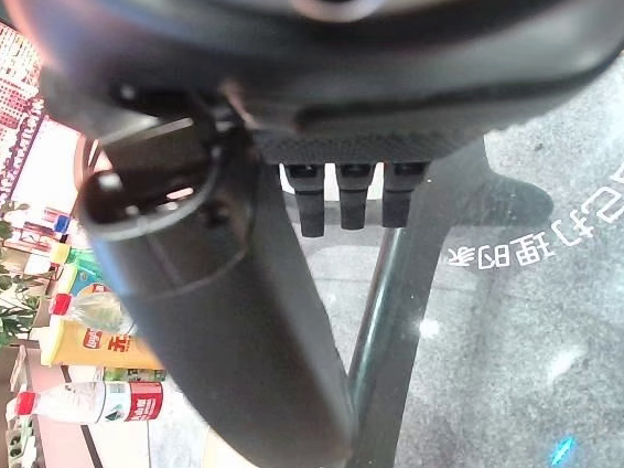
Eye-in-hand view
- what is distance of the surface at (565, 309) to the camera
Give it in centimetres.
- 24 cm.
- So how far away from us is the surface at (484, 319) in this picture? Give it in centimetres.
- 27 cm.
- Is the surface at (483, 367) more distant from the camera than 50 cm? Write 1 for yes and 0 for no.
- 0
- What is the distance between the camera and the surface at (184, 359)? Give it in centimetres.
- 6 cm.
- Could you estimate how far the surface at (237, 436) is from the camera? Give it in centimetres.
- 8 cm.
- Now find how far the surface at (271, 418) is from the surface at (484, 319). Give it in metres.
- 0.25 m.
